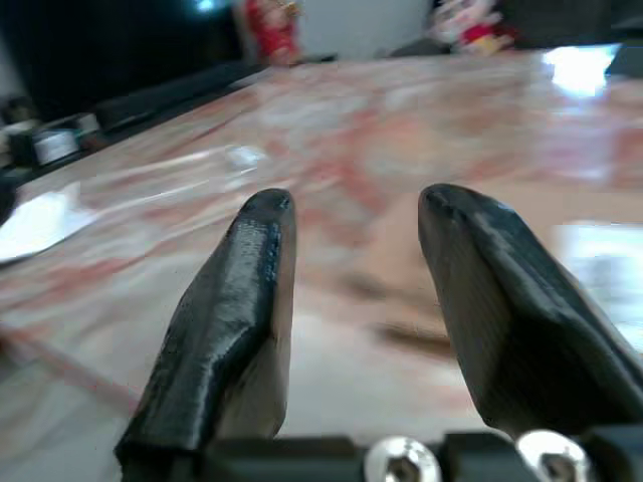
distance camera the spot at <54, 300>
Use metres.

0.294 metres.

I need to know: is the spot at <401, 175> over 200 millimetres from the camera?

Yes.

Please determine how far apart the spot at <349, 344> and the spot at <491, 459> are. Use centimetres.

16.5 centimetres.

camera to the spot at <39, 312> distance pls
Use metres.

0.284 metres.

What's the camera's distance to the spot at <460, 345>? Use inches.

3.1 inches.

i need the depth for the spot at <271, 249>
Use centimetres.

6.5 centimetres.

